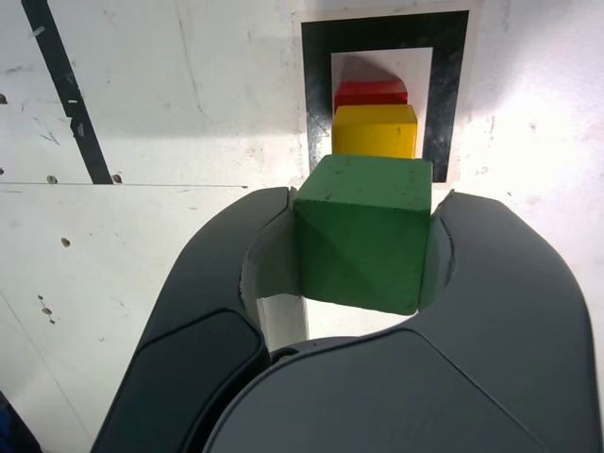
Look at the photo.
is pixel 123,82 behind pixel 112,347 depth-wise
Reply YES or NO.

NO.

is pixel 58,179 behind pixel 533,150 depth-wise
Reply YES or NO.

YES.

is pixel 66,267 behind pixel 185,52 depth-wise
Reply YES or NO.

YES.

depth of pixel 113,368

About 0.455 m.

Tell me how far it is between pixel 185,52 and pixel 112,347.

About 0.350 m.

